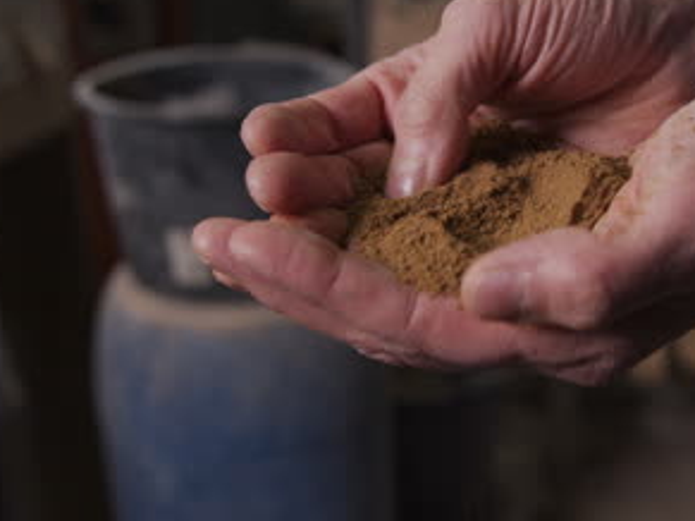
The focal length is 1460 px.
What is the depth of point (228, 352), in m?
0.695
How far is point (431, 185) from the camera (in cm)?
47.6
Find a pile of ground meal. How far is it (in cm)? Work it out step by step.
Pixel: (483, 206)
Opposite edges: (352, 249), (624, 158)
Size in the image = sqrt((624 - 352)**2 + (249 - 158)**2) = 287 px
Physical size ~ 9.0 cm
Depth = focal length * physical size / size in the image = 1460 * 9.0 / 287 = 45.8 cm
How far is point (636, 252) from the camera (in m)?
0.388
